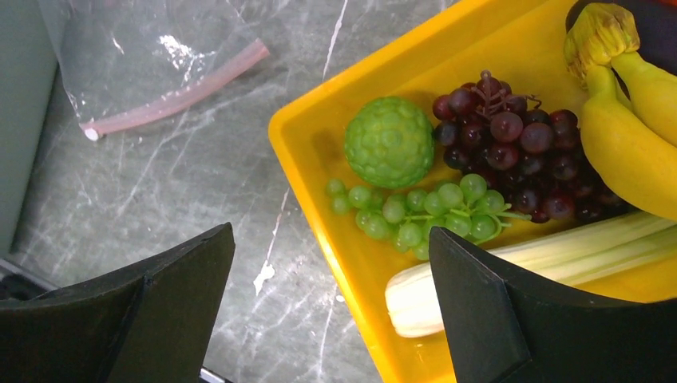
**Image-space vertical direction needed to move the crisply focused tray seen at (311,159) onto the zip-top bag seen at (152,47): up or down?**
up

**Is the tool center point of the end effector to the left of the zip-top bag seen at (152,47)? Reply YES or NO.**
NO

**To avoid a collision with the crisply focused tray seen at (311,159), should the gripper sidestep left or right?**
right

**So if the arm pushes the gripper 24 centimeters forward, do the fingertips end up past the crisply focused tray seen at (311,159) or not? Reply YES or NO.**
YES

